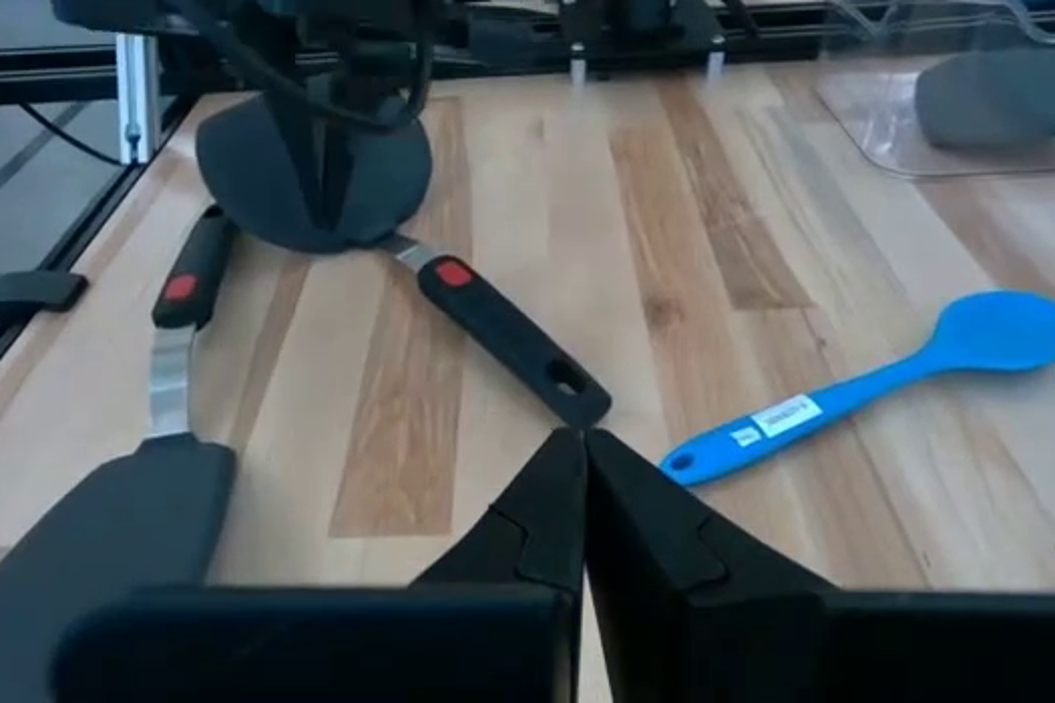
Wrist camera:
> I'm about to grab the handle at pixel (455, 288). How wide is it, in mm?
24 mm
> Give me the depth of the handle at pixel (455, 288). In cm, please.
30.6 cm
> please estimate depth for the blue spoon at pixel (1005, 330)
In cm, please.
28.2 cm
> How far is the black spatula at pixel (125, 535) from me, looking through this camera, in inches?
8.8 in
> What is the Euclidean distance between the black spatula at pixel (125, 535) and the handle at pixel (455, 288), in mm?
163 mm
